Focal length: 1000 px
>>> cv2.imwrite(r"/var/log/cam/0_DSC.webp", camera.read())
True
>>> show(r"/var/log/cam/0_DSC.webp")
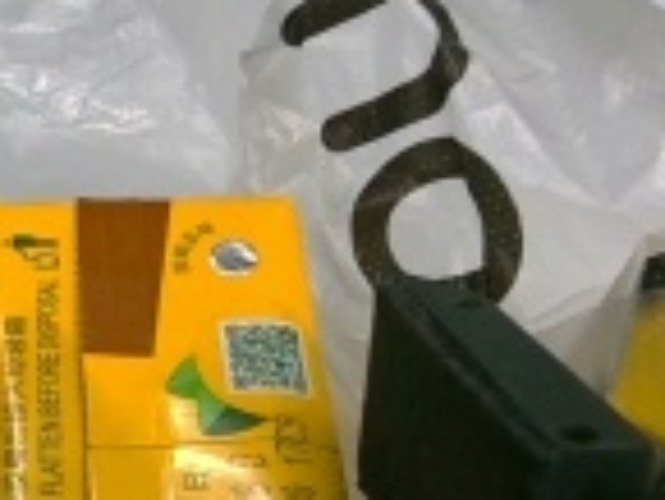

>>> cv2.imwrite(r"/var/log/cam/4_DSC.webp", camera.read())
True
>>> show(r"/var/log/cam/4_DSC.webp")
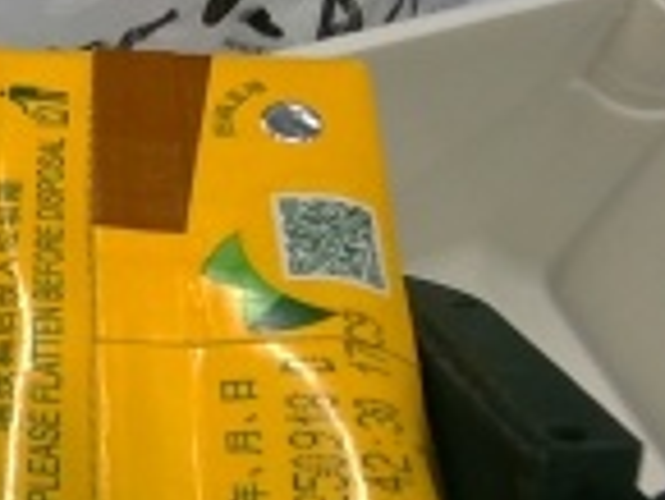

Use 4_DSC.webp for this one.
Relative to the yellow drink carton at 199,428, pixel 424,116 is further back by 12.7 cm.
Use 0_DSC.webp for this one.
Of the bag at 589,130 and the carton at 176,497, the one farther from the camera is the bag.
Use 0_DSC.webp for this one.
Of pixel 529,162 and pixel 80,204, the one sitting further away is pixel 529,162.
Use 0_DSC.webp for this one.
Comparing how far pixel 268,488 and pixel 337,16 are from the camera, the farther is pixel 337,16.
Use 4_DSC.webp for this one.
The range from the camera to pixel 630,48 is 21.7 cm.
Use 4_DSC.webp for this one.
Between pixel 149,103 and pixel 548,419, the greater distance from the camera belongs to pixel 149,103.
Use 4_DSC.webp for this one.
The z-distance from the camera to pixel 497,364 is 8.7 cm.
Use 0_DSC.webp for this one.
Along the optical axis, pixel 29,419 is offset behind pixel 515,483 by 2.5 cm.
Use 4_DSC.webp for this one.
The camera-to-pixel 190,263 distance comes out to 9.0 cm.
